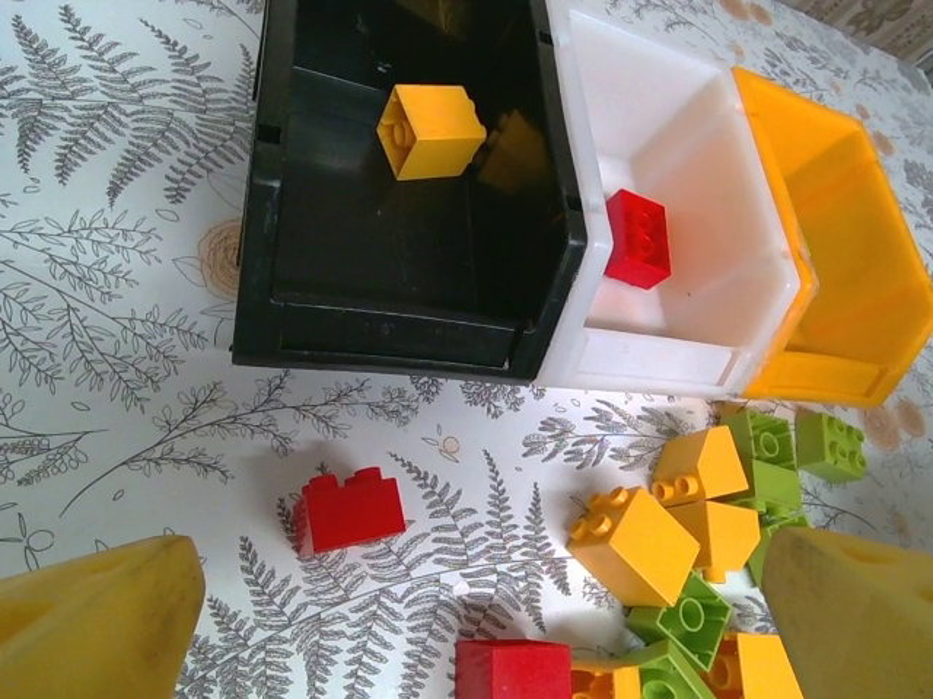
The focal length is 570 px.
**If the image is split into two equal columns numbered 0 and 1 from the right, which holds the white bin located at (685, 131), column 0 or column 1?**
column 0

**Which of the lone red lego located at (352, 510) or the yellow lego located at (430, 131) sits with a smaller gap to the image's upper border?**
the yellow lego

